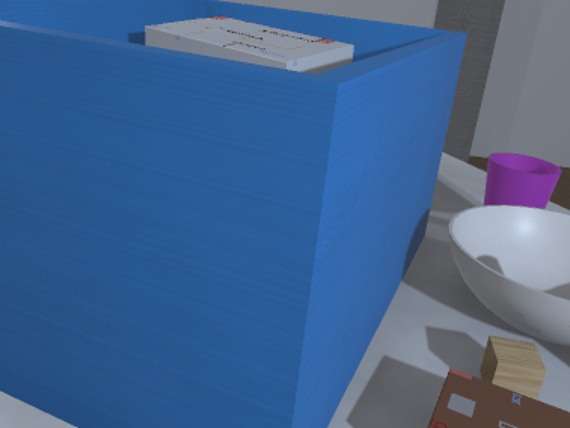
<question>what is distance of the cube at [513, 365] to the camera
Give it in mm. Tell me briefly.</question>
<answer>The cube at [513, 365] sits 376 millimetres from the camera.</answer>
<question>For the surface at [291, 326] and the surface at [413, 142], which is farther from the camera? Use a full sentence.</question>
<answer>From the camera's viewpoint, the farther of the surface at [291, 326] and the surface at [413, 142] is the surface at [413, 142].</answer>
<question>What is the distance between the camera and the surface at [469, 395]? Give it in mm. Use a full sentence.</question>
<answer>In camera coordinates, the surface at [469, 395] has a depth of 343 millimetres.</answer>
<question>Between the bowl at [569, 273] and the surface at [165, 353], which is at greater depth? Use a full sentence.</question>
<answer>Of the two, the bowl at [569, 273] and the surface at [165, 353], the farther is the bowl at [569, 273].</answer>
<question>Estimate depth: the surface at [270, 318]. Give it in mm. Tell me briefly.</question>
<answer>The surface at [270, 318] sits 247 millimetres from the camera.</answer>
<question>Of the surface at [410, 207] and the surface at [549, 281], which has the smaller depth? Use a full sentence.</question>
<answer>Between the surface at [410, 207] and the surface at [549, 281], the lens is nearest to the surface at [410, 207].</answer>
